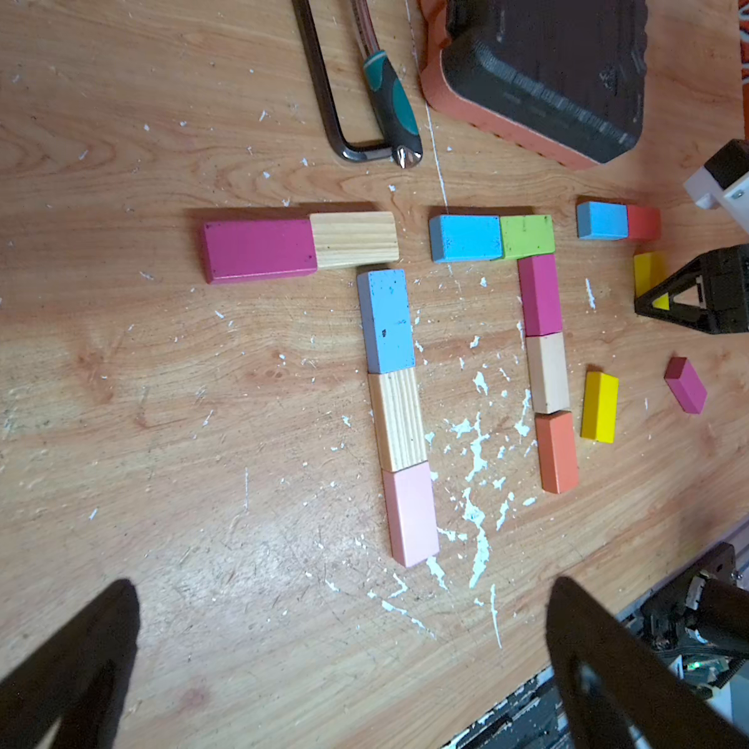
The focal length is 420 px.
Relative to the jaws, the side-to-side position of the yellow block at (x=600, y=412) is twenty-three centimetres right.
In the plane normal to the approach direction, the tool must move to align with the magenta block at (x=250, y=251) by five centimetres left and four centimetres up.
From the fingertips, the distance to the blue block at (x=379, y=284) comes to nineteen centimetres.
Looking down the gripper's axis, the fingertips are behind the yellow block at (x=600, y=412) by twenty-five centimetres.
